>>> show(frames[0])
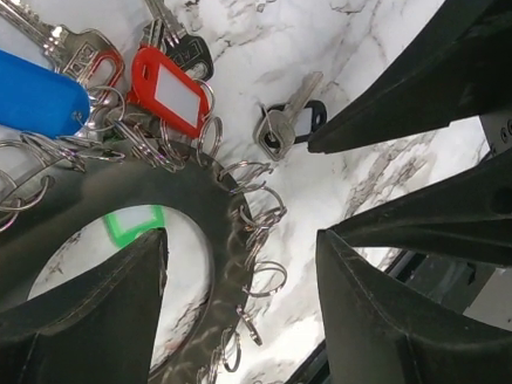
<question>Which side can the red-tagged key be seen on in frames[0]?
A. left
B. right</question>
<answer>A. left</answer>
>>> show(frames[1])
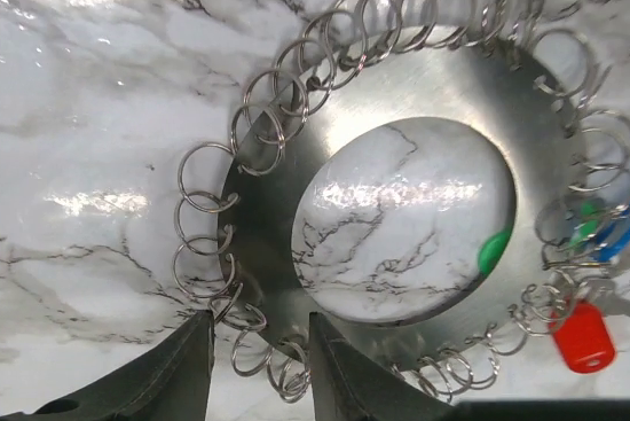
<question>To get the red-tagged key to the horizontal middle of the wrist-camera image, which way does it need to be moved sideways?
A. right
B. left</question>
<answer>B. left</answer>
